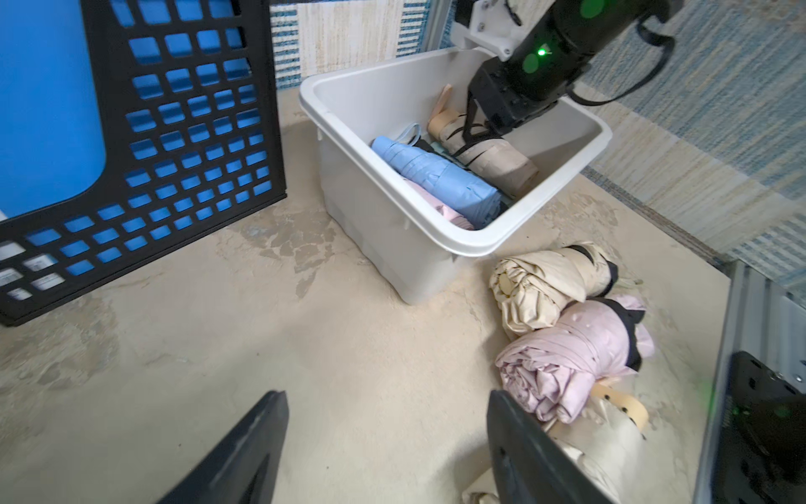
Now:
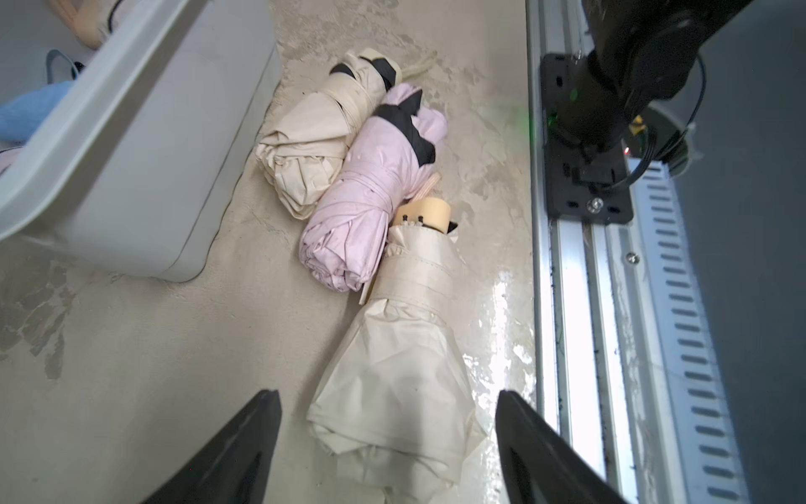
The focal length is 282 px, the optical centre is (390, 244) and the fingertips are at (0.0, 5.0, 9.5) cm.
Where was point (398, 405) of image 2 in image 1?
out of view
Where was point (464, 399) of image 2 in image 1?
out of view
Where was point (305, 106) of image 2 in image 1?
[556, 261]
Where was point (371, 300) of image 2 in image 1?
[565, 442]
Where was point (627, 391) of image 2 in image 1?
out of view
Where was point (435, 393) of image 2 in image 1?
out of view
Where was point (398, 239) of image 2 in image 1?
[600, 411]
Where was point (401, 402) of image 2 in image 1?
out of view
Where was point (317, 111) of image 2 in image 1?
[565, 271]
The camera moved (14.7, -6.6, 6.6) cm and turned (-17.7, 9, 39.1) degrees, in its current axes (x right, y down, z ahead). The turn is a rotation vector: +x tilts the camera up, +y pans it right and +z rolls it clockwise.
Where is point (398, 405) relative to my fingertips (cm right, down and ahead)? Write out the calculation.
In image 1: out of view, so can't triangulate
Estimated depth ≈ 14.9 cm
Right of the camera ≈ 0.5 cm
Down from the camera ≈ 8.0 cm
From the fingertips = (right, down, depth) - fingertips = (0.5, 8.0, 14.9) - (0.0, 5.0, 9.5) = (0.5, 3.0, 5.4) cm
Would the fingertips close on that exact spot? no
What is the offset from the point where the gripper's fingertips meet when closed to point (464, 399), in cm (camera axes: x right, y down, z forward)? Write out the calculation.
In image 1: out of view, so can't triangulate
Estimated depth ≈ 16.3 cm
Right of the camera ≈ 4.3 cm
Down from the camera ≈ 8.4 cm
From the fingertips = (right, down, depth) - fingertips = (4.3, 8.4, 16.3) - (0.0, 5.0, 9.5) = (4.3, 3.4, 6.8) cm
Would the fingertips close on that exact spot? no
